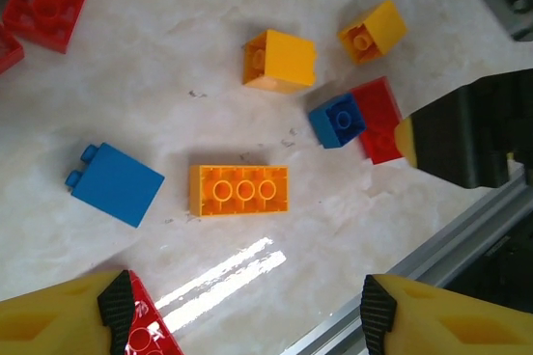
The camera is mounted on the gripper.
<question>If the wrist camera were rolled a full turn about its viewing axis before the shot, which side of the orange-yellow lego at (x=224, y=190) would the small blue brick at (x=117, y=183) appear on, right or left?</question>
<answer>left</answer>
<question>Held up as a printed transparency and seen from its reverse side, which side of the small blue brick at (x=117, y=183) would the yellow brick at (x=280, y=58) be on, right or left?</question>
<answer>left</answer>
